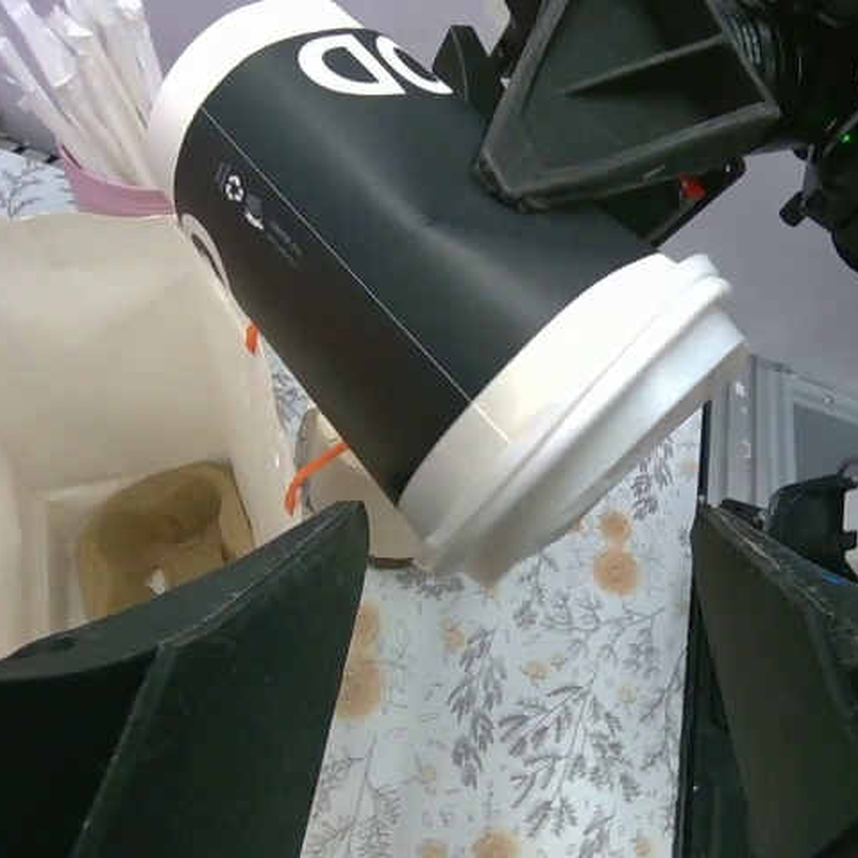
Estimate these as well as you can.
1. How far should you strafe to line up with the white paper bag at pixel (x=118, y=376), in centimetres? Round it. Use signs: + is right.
-24
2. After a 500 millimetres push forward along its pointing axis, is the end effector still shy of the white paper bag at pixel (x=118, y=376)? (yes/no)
No
